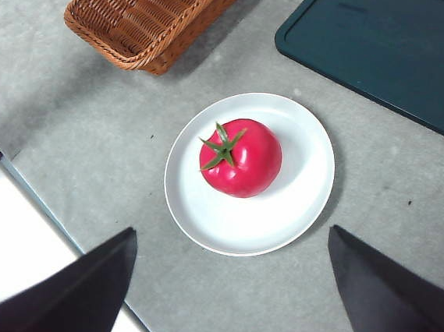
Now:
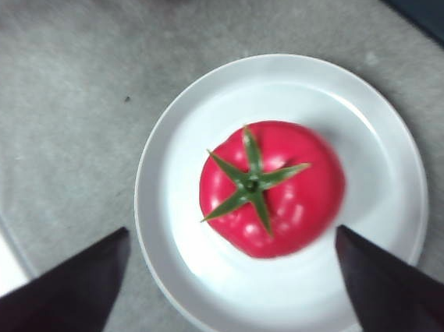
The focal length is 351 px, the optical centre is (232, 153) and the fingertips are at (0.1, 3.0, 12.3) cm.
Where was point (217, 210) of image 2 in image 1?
[206, 165]
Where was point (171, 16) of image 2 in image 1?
[177, 86]
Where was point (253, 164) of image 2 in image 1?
[223, 140]
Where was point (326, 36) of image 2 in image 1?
[270, 84]
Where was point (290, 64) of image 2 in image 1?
[251, 98]
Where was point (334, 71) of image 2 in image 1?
[275, 97]
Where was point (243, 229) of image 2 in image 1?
[224, 175]
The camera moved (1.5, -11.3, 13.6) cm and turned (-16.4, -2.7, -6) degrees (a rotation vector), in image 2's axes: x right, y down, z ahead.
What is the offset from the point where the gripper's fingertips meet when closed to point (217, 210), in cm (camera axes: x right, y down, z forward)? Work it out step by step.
In image 1: (206, 165)
Lens distortion: small
With the camera's turn undone = (206, 165) rotated by (16.4, 2.7, 6) degrees = (226, 61)
Parallax in y = 61 − 210 = -149 px
Pixels from centre = 61 − 153 = -92 px
Depth = (focal length × move down − pixels from centre × move ahead) / parallax = (351 × (-11.3) − (-92) × 13.6) / (-149) = (-3966.3 − (-1251.2)) / (-149) = -2715.1 / (-149) = 18.2 cm
Right of the camera = (x − centre x) × depth / focal length = (217 − 232) × 18.2 / 351 = -0.8 cm
Down from the camera = (y − centre y) × depth / focal length = (210 − 153) × 18.2 / 351 = 3.0 cm
From the fingertips = (right, down, depth) − fingertips = (-0.8, 3.0, 18.2) − (0.1, 3.0, 12.3) = (-0.9, 0.0, 5.9) cm
Between the fingers? no
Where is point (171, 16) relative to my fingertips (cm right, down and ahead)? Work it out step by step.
In image 1: (177, 86)
Lens distortion: small
With the camera's turn undone = (177, 86) rotated by (16.4, 2.7, 6) degrees = (203, -32)
Parallax in y = -32 − 16 = -48 px
Pixels from centre = -32 − 153 = -185 px
Depth = (focal length × move down − pixels from centre × move ahead) / parallax = (351 × (-11.3) − (-185) × 13.6) / (-48) = (-3966.3 − (-2516)) / (-48) = -1450.3 / (-48) = 30.2 cm
Right of the camera = (x − centre x) × depth / focal length = (171 − 232) × 30.2 / 351 = -5.2 cm
Down from the camera = (y − centre y) × depth / focal length = (16 − 153) × 30.2 / 351 = -11.8 cm
From the fingertips = (right, down, depth) − fingertips = (-5.2, -11.8, 30.2) − (0.1, 3.0, 12.3) = (-5.3, -14.8, 17.9) cm
Between the fingers? no
